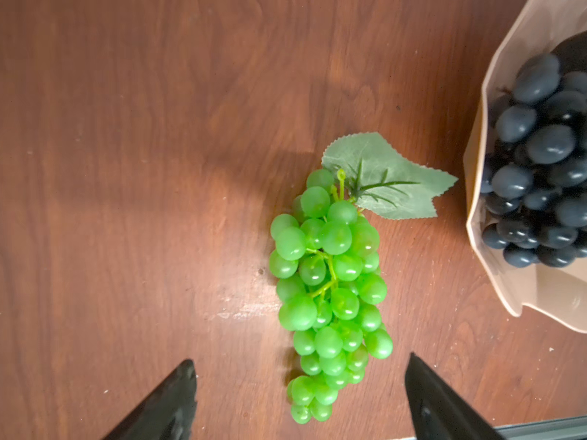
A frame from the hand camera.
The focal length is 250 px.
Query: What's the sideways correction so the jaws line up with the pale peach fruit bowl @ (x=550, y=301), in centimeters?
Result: 20 to the right
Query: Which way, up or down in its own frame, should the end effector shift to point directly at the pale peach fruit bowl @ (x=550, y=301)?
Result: down
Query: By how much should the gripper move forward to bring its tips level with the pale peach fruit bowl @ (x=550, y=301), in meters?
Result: 0.09
